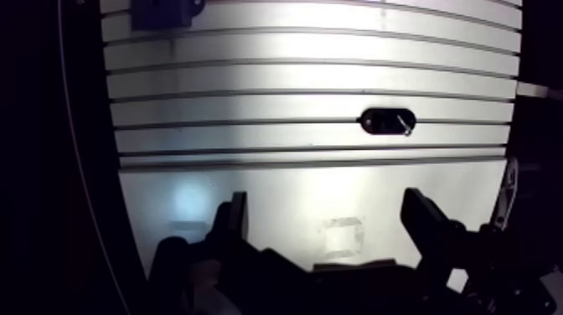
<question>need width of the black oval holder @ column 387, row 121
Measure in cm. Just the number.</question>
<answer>4.6</answer>
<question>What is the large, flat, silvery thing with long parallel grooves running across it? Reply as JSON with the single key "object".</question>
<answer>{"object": "slotted metal table"}</answer>
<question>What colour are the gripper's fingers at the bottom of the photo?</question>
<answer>Black</answer>
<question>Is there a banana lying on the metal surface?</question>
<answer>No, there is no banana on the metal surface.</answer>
